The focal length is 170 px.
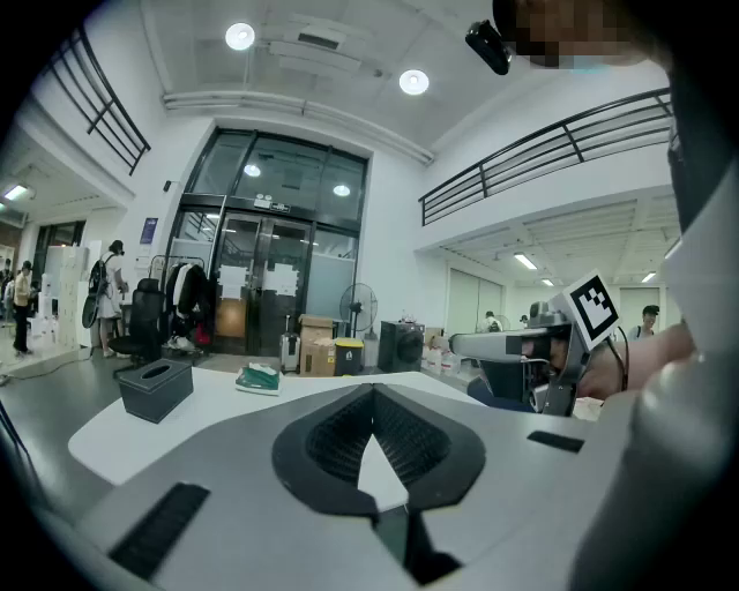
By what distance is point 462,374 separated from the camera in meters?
3.235

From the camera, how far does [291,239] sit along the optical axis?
2926 mm

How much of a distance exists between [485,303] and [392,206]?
13.091 feet

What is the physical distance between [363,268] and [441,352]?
7.048 ft

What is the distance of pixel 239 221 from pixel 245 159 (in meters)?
1.407

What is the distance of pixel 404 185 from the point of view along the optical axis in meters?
3.586

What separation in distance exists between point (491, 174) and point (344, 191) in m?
2.842

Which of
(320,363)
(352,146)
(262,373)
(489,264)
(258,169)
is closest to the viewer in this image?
(262,373)

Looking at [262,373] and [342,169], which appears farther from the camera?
[342,169]

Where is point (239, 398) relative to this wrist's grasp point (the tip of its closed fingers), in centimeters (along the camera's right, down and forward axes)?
(-42.4, 27.3, 33.2)

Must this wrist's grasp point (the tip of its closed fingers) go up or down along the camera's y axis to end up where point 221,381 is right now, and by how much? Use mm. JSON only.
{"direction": "down", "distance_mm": 261}

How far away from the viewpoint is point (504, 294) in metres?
5.160

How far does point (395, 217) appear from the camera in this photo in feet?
11.377

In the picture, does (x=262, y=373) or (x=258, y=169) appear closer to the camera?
(x=262, y=373)

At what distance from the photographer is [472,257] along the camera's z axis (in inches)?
164.02

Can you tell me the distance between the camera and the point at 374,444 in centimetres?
35.3

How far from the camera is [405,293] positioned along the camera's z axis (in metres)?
3.533

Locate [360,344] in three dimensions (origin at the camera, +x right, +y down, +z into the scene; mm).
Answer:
(-108, 669, 2449)

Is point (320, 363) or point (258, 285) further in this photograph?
point (258, 285)

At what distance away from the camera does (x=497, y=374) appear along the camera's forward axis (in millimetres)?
170

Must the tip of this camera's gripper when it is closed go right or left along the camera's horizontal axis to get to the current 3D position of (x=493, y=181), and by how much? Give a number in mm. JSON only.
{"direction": "right", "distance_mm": 1997}

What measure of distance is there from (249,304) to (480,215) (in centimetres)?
400.0

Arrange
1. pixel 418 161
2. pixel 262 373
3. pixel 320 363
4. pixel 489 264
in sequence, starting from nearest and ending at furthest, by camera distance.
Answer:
pixel 262 373
pixel 320 363
pixel 418 161
pixel 489 264

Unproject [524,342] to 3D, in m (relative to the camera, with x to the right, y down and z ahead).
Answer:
(0.156, 0.044, 0.137)

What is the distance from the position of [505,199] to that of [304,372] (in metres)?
3.697

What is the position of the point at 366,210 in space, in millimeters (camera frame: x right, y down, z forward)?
(-34, -1749, 3257)

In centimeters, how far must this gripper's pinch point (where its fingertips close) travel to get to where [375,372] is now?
293.4
